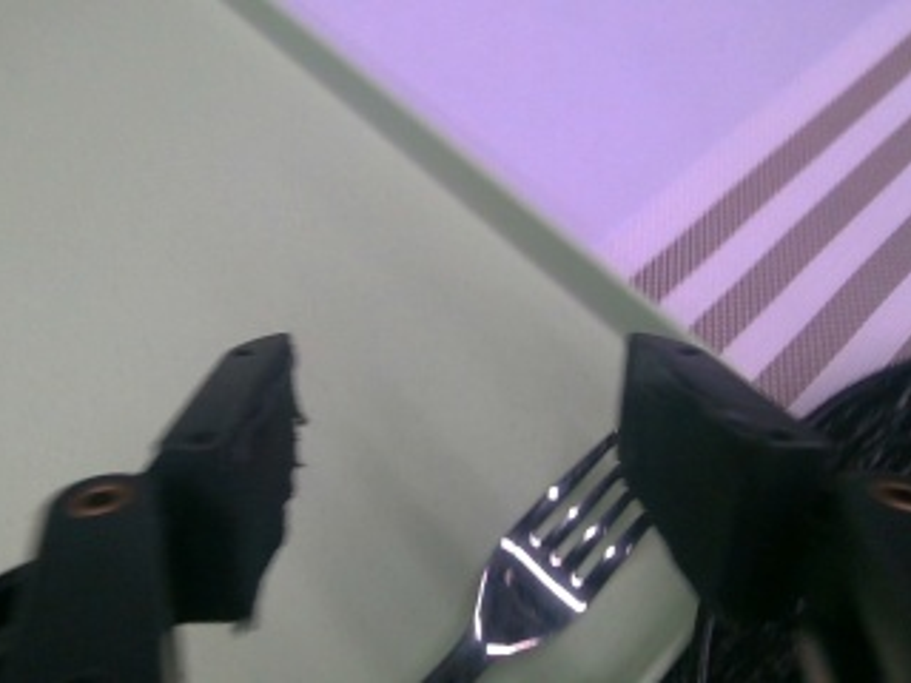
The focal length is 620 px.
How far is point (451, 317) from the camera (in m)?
0.18
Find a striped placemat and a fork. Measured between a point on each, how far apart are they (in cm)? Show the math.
Striped placemat: pixel (818, 251), depth ≈ 19.5 cm
Fork: pixel (548, 570), depth ≈ 15.0 cm
Gap across the image ≈ 12.8 cm
Depth gap = 19.5 − 15.0 = 4.5 cm
Straight-line distance = √(gap across the image² + depth gap²) = √(12.8² + 4.5²) = 13.6 cm
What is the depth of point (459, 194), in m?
0.20
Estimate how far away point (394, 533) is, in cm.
15.6
